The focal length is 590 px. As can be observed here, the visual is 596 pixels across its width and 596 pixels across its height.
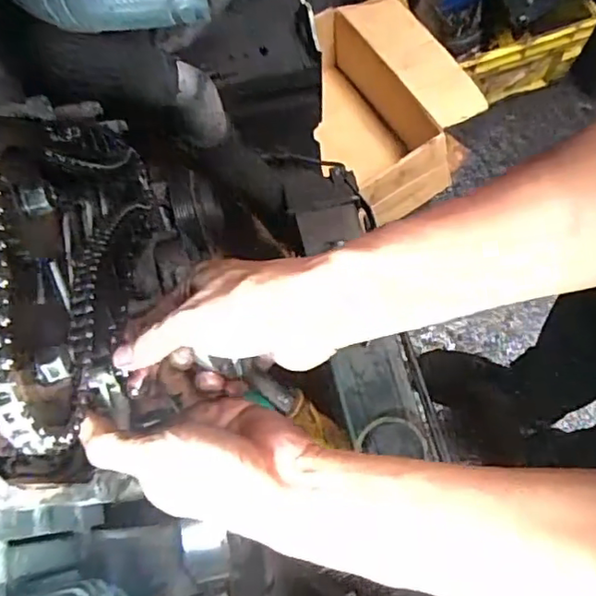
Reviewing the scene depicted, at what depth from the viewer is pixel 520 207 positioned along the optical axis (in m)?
0.30

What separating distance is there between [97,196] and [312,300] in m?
0.28

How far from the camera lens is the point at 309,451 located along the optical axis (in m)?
0.34

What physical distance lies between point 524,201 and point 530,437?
501 mm

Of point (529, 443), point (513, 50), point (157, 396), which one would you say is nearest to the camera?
point (157, 396)

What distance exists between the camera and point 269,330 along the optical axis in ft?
1.08

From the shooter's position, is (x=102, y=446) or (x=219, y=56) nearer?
(x=102, y=446)

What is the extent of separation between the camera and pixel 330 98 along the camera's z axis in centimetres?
137.3

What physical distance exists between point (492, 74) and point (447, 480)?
1255 millimetres

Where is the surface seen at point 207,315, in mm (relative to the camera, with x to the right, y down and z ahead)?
(-48, 8, 326)

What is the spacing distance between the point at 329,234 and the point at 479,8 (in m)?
0.95

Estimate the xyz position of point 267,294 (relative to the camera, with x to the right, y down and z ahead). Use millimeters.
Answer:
(-16, -3, 318)

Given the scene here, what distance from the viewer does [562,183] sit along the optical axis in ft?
0.95

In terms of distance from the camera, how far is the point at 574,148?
292 mm

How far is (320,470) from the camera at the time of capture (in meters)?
0.33

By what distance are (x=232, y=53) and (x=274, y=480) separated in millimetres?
685

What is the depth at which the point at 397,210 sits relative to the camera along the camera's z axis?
118.0cm

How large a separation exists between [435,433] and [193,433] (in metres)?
0.48

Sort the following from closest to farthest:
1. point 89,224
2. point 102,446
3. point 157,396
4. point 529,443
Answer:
1. point 102,446
2. point 157,396
3. point 89,224
4. point 529,443

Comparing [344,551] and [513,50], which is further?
[513,50]

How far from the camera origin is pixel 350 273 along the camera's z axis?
0.31m

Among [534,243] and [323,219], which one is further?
[323,219]

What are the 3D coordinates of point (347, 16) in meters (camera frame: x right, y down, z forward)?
(0.110, -0.620, 1.235)
